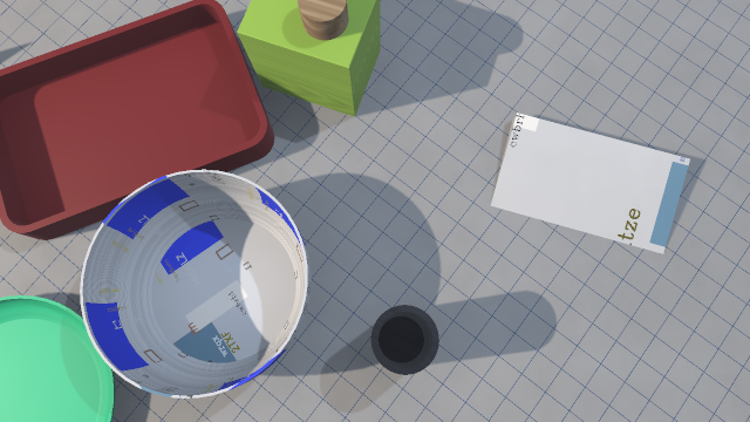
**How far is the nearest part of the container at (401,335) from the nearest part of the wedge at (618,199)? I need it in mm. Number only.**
89

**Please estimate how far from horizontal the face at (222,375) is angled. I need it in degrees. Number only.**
69

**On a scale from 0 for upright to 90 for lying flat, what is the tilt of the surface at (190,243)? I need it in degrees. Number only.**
90

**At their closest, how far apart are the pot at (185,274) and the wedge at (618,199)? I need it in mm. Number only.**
129

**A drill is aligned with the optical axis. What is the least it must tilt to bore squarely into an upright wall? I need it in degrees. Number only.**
77

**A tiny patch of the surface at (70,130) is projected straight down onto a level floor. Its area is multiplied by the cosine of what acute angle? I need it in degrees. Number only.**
0

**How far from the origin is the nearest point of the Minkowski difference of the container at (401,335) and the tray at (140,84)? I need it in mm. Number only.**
137

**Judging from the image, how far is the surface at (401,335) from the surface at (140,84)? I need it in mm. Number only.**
253

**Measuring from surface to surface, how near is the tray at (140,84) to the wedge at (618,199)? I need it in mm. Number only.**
155

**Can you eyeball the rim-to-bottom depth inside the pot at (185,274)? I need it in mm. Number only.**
62

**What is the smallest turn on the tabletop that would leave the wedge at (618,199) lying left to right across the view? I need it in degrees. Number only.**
16

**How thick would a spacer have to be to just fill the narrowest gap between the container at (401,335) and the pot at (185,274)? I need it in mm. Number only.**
39

